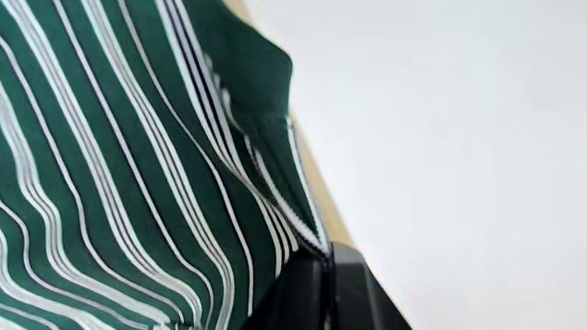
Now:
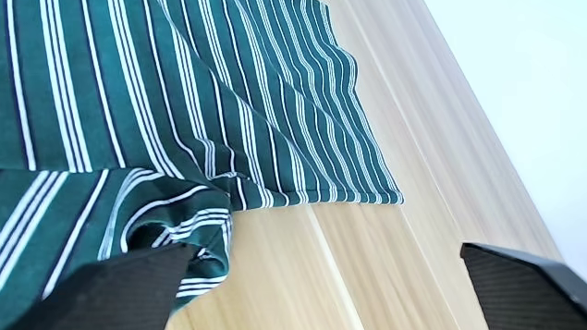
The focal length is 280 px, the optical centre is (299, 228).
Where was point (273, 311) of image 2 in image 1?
out of view
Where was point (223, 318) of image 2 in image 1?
out of view
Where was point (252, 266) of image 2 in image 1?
out of view
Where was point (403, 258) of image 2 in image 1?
out of view
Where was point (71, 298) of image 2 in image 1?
on the gripper
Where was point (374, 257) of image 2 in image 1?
out of view
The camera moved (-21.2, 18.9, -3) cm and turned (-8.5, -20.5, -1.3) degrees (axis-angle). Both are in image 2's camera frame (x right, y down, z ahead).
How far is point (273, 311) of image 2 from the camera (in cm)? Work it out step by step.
Match in image 1: out of view, so can't triangulate
Depth: about 20.1 cm
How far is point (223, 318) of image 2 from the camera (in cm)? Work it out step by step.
Match in image 1: out of view, so can't triangulate
Depth: about 17.7 cm
